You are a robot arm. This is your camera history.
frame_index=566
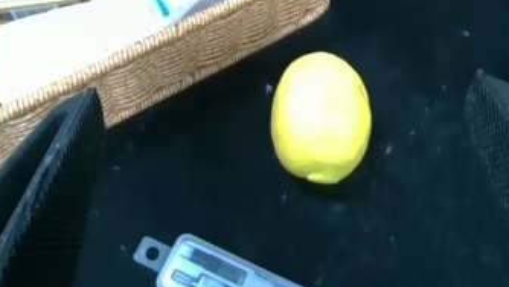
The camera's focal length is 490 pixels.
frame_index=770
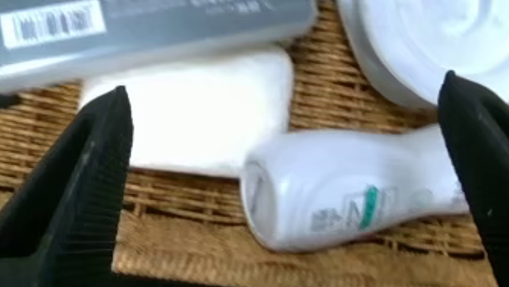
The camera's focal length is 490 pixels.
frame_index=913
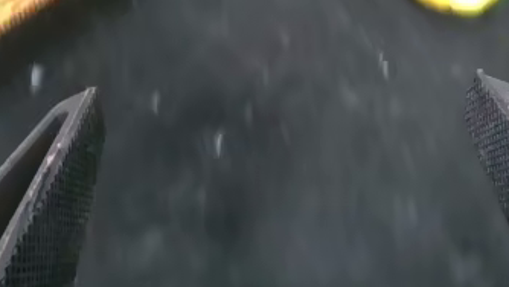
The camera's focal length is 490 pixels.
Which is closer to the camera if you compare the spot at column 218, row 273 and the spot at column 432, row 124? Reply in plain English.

That would be the spot at column 218, row 273.

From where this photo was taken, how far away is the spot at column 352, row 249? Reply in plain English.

Around 0.236 metres.

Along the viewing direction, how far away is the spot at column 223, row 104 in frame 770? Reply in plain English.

Roughly 0.200 metres.

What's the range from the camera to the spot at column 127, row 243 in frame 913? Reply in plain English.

Estimated at 0.215 metres.

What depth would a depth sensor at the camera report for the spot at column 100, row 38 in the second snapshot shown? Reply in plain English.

I'd say 0.176 metres.

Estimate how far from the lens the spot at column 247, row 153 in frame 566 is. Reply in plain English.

0.326 metres, roughly.

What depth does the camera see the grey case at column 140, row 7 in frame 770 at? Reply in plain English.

That's 0.179 metres.

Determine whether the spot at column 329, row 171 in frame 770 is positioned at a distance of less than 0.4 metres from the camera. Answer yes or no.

yes

